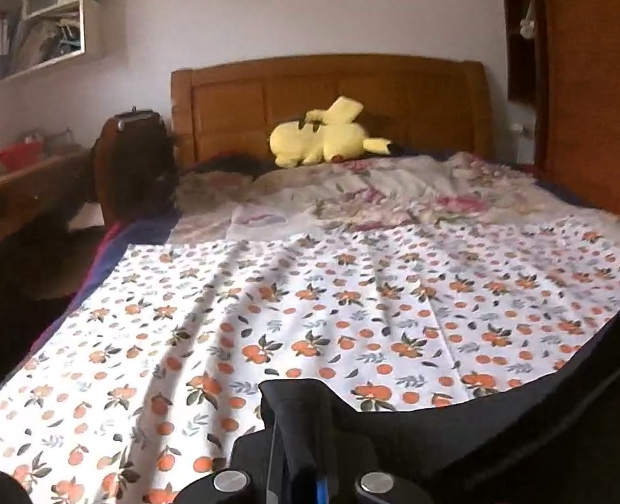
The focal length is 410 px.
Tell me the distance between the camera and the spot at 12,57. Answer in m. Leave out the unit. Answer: 1.41
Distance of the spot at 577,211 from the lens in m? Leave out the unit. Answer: 0.97
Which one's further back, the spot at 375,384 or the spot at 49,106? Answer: spot at 49,106
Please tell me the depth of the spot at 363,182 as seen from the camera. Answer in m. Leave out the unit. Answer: 1.45
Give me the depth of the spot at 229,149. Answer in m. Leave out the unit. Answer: 1.75
